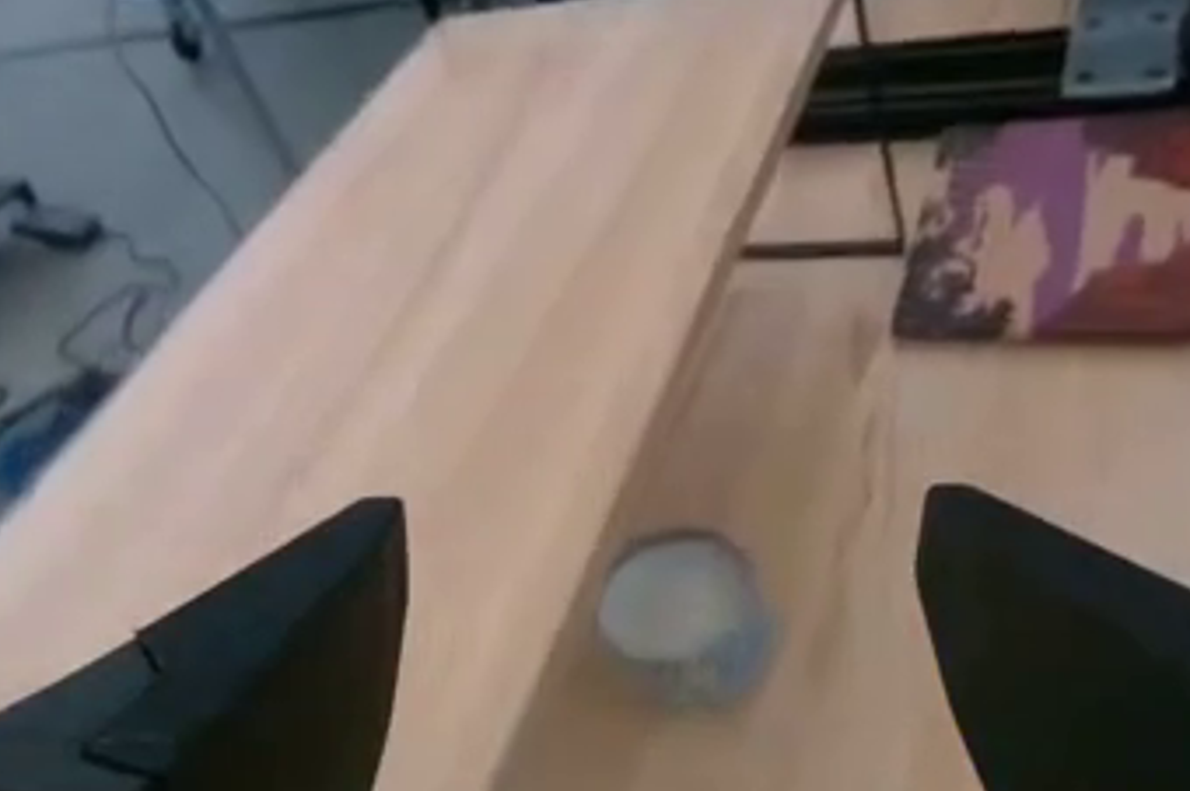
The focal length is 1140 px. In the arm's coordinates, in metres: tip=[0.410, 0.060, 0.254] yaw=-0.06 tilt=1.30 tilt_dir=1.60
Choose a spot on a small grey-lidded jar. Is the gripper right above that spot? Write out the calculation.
Small grey-lidded jar: pixel (680, 617)
Where the gripper would land: below the picture
Offset right in the picture: about -0.041 m
Offset up in the picture: about 0.178 m
Picture right, in the arm's axes = (cos(yaw), sin(yaw)) = (cos(-0.06), sin(-0.06)) = (0.998, -0.060)
Picture up, in the arm's axes = (-sin(yaw), cos(yaw)) = (0.060, 0.998)
Move = offset right * picture right + offset up * picture up = -0.041 * (0.998, -0.060) + 0.178 * (0.060, 0.998) = (-0.030, 0.180) m
Goal = tip + move = (0.410, 0.060) + (-0.030, 0.180) = (0.380, 0.240) m
Distance to move = sqrt((-0.030)^2 + 0.180^2) = 0.182 m
Lined up (within 0.02 m)? 0.182 >= 0.02, so no
